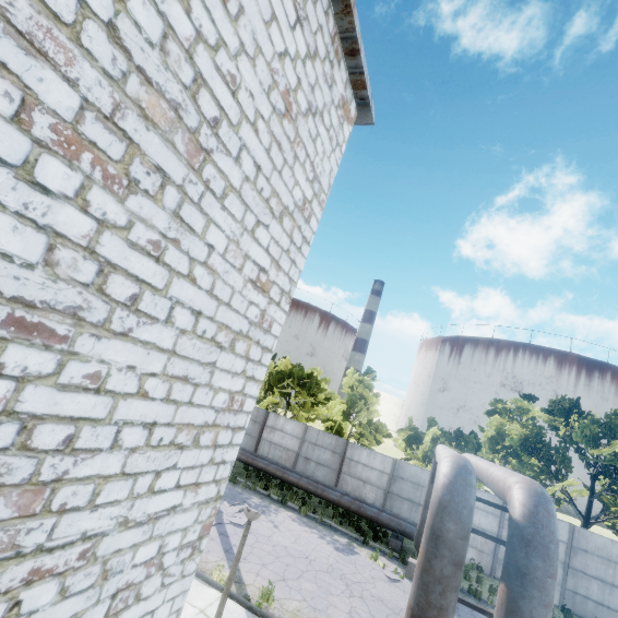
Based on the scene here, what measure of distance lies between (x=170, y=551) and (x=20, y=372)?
331cm

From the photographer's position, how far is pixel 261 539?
13.0m

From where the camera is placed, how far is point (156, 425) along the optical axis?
3760 millimetres

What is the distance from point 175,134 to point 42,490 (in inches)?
126

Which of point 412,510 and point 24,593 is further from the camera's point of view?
point 412,510

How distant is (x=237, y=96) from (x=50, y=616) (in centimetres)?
532

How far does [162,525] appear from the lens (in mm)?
4173

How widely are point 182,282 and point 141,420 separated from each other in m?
1.48

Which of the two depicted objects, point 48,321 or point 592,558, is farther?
point 592,558

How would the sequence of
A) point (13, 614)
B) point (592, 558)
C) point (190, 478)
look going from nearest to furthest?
point (13, 614) < point (190, 478) < point (592, 558)

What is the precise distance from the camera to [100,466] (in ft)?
10.6

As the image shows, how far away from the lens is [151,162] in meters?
3.07

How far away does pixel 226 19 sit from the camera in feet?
11.5

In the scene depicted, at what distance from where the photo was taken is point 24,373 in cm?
249

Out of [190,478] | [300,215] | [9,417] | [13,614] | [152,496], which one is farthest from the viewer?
[300,215]

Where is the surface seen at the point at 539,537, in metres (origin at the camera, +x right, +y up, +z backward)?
(2.94, -2.92, -4.40)

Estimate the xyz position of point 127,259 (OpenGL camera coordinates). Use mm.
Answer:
(-1577, 430, -3047)

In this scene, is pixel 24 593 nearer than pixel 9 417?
No

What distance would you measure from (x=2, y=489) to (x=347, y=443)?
815 inches

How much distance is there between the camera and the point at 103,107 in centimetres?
262

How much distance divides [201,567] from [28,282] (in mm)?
10814

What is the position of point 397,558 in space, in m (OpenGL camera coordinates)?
(4.01, -11.26, -15.59)

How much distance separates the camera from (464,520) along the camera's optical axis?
4712 millimetres
